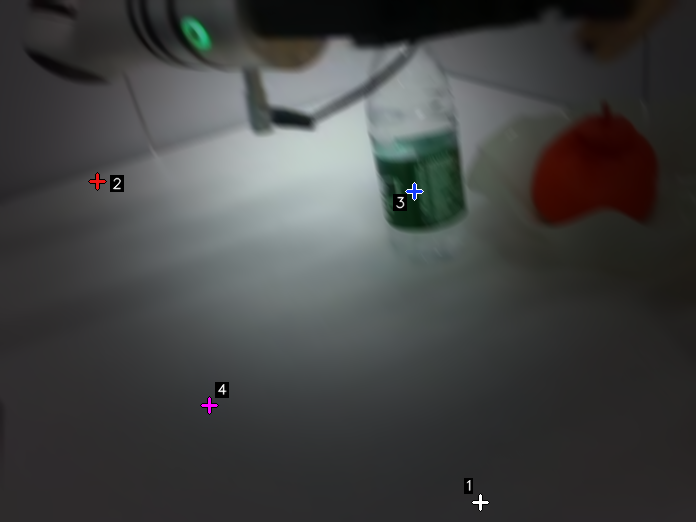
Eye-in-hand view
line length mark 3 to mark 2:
48 centimeters
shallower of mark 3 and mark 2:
mark 3
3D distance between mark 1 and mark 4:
17 centimeters
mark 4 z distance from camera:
38 centimeters
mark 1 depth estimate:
29 centimeters
